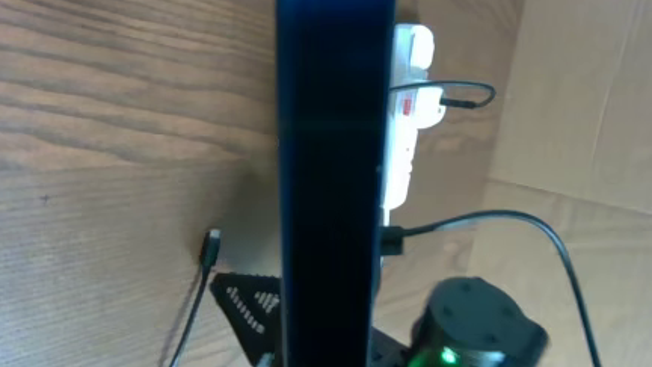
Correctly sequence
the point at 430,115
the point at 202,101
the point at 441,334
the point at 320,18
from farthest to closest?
the point at 430,115
the point at 202,101
the point at 441,334
the point at 320,18

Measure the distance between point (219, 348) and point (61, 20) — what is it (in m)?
0.288

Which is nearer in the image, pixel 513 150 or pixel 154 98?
pixel 154 98

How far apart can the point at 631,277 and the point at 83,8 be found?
2.843 feet

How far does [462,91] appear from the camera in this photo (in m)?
0.745

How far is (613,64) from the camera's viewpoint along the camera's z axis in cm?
80.8

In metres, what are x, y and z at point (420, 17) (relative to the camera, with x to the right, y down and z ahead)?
(0.111, -0.196, 0.591)

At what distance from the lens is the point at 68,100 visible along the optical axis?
0.282m

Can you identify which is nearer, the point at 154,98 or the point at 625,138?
the point at 154,98

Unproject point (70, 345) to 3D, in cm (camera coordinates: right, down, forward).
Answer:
(-16.7, 10.5, 31.2)

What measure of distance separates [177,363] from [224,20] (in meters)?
0.270

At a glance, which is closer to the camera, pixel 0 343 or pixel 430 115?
pixel 0 343

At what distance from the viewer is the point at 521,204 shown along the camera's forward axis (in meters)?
0.911

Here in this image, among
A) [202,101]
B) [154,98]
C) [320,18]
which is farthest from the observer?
[202,101]

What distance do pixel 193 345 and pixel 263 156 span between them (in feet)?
0.557

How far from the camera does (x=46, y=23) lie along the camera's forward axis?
265 millimetres

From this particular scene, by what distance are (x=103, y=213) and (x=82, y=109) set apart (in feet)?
0.221

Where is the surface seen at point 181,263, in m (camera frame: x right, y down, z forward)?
(-0.111, 0.062, 0.375)

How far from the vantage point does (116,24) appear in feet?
0.972

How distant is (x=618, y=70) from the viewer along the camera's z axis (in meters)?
0.804

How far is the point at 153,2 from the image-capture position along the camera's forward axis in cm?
31.3

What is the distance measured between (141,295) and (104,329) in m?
0.033

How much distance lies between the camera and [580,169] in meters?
0.845
